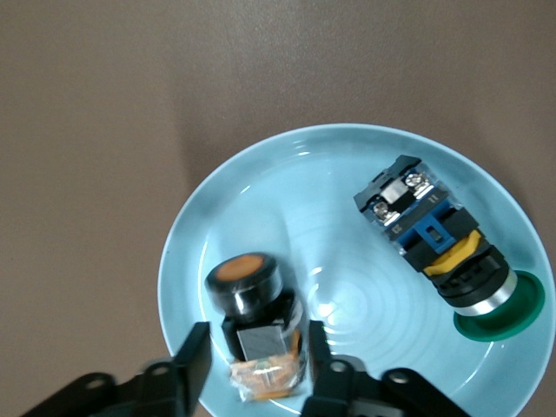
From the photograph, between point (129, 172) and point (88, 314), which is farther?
point (88, 314)

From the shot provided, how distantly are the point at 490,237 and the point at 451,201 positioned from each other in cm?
4.0

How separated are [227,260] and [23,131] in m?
0.135

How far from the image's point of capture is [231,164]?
14.9cm

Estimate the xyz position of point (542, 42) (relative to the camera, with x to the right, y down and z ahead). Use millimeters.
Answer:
(106, -69, 135)

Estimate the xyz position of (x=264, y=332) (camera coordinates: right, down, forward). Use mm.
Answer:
(-7, 55, 153)

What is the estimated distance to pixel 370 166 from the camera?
0.501ft

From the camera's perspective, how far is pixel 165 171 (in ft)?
0.577

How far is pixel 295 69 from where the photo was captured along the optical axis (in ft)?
0.504

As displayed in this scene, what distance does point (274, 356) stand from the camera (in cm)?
15.6

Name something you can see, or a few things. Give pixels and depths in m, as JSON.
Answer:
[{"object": "orange switch", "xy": [257, 326], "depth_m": 0.153}, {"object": "green cap", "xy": [506, 316], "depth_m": 0.134}, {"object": "light blue plate", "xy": [347, 174], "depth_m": 0.156}]

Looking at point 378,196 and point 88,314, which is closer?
point 378,196

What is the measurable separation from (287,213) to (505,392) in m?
0.137

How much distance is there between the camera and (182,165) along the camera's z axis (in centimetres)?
17.4

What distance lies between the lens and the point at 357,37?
0.480 feet

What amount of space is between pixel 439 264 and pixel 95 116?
178 millimetres

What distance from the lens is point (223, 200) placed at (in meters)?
0.166

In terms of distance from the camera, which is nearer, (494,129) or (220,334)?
(494,129)
